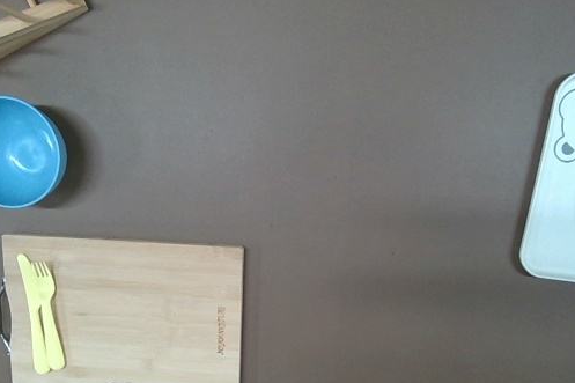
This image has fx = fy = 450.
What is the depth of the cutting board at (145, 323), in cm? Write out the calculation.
True size ≈ 32.6 cm
Edge pixels: (11, 315), (241, 329)
Size in the image = sqrt((241 - 11)^2 + (329 - 315)^2) = 230 px
Depth = focal length * true size / size in the image = 450 * 32.6 / 230 = 63.8 cm
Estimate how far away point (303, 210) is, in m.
0.602
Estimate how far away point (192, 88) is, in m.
0.577
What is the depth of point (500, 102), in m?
0.572
